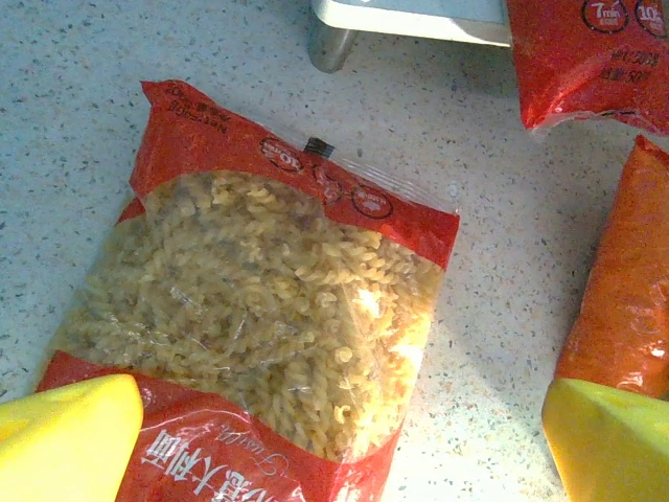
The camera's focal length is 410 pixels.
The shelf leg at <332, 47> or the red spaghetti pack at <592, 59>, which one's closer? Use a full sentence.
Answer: For the red spaghetti pack at <592, 59> versus the shelf leg at <332, 47>, closer to the camera is the red spaghetti pack.
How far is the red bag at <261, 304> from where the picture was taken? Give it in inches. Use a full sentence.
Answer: The red bag at <261, 304> has a depth from the camera of 7 inches.
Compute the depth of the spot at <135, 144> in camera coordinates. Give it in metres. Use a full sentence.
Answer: In this image, the depth of the spot at <135, 144> is roughly 0.21 metres.
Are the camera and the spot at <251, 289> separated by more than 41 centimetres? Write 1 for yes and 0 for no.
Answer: 0
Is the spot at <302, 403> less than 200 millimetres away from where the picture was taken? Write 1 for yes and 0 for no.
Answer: 1
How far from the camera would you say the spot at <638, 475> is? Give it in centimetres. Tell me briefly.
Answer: The spot at <638, 475> is at a depth of 6 centimetres.
